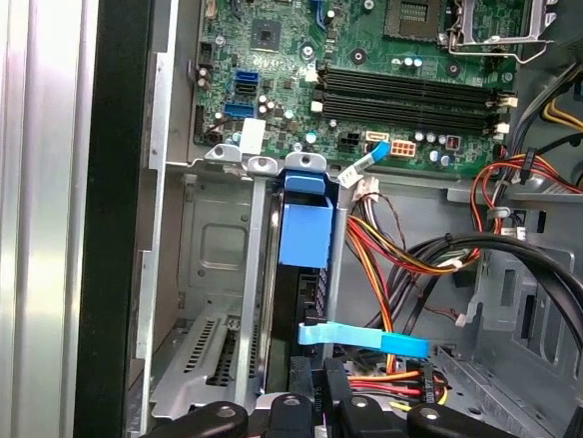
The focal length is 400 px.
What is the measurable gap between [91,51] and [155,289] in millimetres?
251

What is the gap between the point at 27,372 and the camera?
0.334m

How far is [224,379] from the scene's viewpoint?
0.221m

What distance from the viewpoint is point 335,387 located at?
125 millimetres

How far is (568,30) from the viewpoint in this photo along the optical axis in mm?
274

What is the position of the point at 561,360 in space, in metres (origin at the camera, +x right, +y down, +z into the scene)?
(0.165, 0.086, 0.238)

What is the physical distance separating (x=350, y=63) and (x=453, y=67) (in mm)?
83

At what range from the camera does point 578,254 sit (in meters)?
0.234

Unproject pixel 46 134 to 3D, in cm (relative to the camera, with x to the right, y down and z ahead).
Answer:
(-20.0, -6.9, 32.0)

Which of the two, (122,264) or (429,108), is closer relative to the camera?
(122,264)

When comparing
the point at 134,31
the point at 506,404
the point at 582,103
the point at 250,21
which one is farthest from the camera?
the point at 582,103

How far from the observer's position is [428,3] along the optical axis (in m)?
0.307

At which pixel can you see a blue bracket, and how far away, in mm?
(304, 232), 172 mm

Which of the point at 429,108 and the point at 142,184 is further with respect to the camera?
the point at 429,108

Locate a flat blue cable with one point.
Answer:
[366, 337]

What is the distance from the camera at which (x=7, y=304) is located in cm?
32.8

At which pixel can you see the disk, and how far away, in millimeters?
(296, 307), 178 millimeters

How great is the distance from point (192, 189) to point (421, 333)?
231 millimetres

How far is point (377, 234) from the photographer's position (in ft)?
0.925

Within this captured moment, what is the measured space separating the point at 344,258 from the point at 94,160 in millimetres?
228
